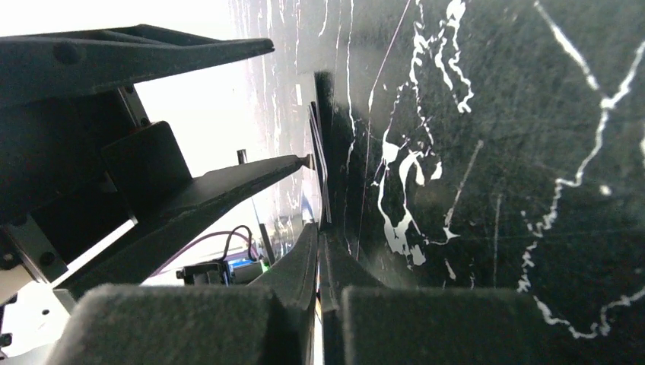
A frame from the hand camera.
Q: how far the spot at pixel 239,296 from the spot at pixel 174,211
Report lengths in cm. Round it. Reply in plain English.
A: They're about 14 centimetres apart.
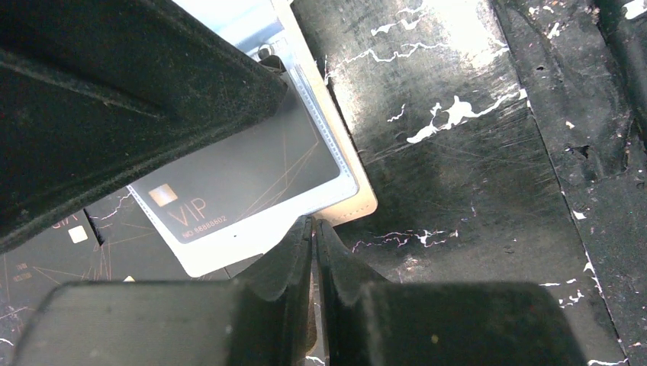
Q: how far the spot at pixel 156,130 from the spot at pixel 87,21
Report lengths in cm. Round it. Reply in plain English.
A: They're about 3 centimetres apart.
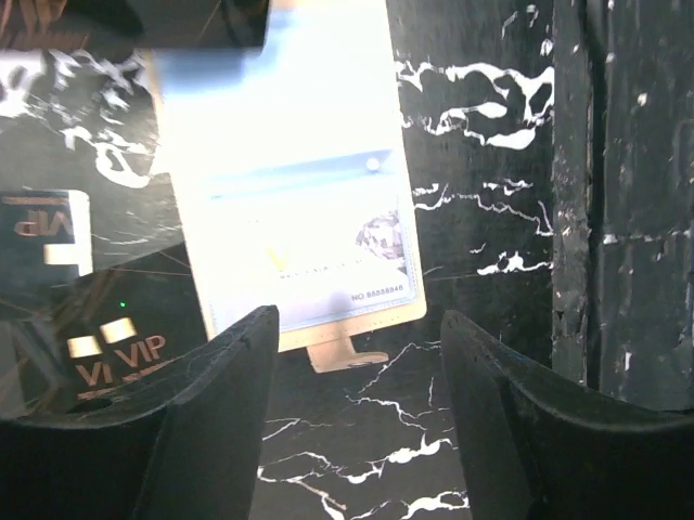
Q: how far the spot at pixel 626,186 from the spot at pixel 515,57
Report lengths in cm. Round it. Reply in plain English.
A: They're about 10 centimetres apart.
